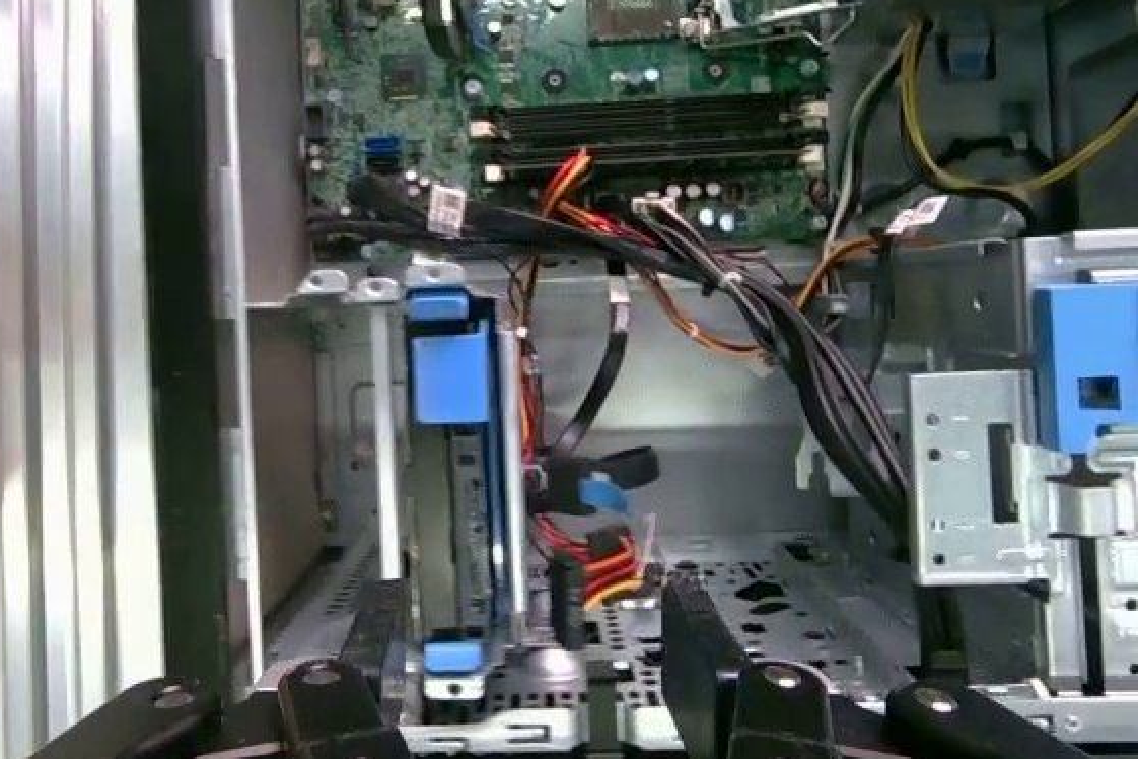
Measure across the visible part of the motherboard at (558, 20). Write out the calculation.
Actual span ≈ 23.8 cm
Endpoints: (303, 20), (816, 20)
Span in pixels = 816 − 303 = 513 px
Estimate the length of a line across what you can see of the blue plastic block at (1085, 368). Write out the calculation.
Actual span ≈ 4.5 cm
Endpoints: (1085, 285), (1085, 451)
Span in pixels = 451 − 285 = 166 px
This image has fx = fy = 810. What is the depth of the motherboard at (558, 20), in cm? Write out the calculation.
Depth = focal length × actual span ÷ span in pixels = 810 × 23.8 ÷ 513 = 37.6 cm
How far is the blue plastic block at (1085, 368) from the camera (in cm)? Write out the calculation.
Depth = focal length × actual span ÷ span in pixels = 810 × 4.5 ÷ 166 = 22.0 cm
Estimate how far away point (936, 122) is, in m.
0.38
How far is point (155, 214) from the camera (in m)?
0.23
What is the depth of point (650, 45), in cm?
37.5
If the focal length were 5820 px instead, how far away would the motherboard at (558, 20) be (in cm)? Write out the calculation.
Depth = focal length × actual span ÷ span in pixels = 5820 × 23.8 ÷ 513 = 270.0 cm
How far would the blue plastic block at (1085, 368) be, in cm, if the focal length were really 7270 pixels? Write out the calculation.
Depth = focal length × actual span ÷ span in pixels = 7270 × 4.5 ÷ 166 = 197.1 cm
